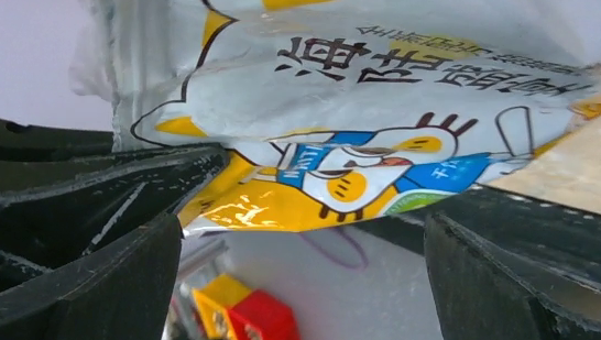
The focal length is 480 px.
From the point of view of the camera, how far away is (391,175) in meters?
0.255

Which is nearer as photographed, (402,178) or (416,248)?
(402,178)

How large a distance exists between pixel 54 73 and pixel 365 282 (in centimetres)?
56.3

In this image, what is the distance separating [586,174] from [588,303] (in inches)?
12.99

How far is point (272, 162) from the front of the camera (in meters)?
0.229

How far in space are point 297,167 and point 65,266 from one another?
150mm

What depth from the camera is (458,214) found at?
47.8 cm

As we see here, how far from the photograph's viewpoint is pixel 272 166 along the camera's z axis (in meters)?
0.234

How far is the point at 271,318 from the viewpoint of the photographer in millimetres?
870

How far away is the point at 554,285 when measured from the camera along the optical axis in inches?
3.56

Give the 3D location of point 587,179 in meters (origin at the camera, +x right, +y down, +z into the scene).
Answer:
(0.221, 0.008, 0.365)

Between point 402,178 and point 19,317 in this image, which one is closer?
point 19,317

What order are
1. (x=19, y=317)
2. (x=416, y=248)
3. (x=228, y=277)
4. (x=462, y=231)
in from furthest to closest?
1. (x=228, y=277)
2. (x=416, y=248)
3. (x=462, y=231)
4. (x=19, y=317)

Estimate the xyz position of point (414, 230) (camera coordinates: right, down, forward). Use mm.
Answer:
(126, 67, 530)

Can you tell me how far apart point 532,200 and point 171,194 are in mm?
326

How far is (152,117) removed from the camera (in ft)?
0.573

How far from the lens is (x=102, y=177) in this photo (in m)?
0.177
